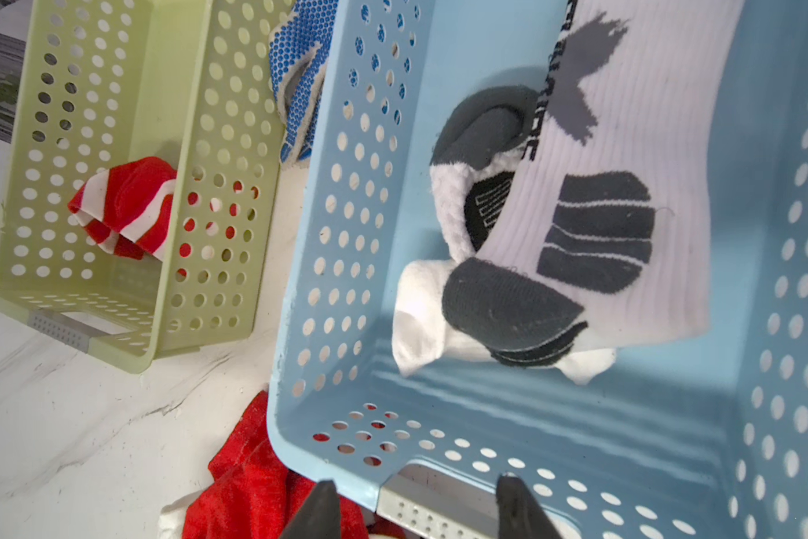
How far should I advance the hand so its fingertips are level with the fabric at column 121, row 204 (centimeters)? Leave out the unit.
23.7
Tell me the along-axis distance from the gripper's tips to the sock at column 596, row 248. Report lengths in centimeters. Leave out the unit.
8.5
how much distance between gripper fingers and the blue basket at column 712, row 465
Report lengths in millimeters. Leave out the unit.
172
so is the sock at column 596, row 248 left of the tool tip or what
no
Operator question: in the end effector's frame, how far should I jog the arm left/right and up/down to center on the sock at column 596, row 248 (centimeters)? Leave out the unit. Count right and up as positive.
[7.3, 2.7]
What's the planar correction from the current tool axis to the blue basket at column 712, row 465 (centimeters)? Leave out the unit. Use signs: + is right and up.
[14.2, -7.1]
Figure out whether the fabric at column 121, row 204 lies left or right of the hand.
left
